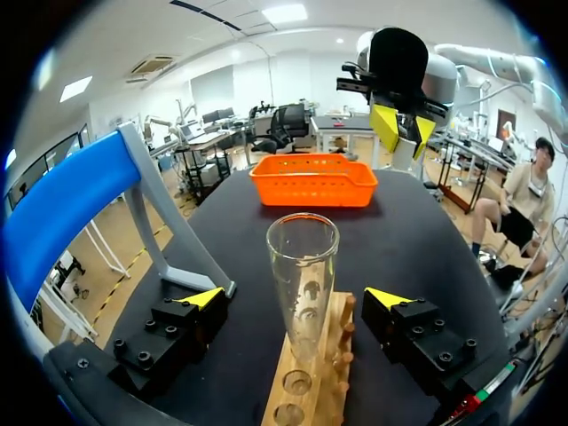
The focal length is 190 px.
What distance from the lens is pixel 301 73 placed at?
376.9 cm

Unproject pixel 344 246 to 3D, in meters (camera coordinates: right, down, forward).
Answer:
(0.094, 0.044, 0.334)

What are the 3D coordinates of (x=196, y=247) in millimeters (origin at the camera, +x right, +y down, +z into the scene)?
(-122, 32, 215)

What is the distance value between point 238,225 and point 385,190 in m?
0.411

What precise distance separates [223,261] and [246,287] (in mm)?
79

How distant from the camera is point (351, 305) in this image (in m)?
0.170

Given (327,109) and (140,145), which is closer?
(140,145)

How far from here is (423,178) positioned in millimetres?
1985

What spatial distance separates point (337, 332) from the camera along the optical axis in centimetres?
19.3

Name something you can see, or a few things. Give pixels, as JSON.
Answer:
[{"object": "clear test tube", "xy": [303, 275]}]

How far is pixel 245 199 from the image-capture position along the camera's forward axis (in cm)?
50.8

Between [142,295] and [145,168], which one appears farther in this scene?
[142,295]

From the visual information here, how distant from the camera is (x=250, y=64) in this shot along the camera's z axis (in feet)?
12.216

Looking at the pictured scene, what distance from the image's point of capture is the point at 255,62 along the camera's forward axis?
3689 millimetres

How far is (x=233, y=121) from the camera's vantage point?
174.94 inches

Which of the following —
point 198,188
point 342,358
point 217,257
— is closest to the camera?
point 342,358

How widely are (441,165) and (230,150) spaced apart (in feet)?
15.763

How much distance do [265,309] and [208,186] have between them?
8.242 ft
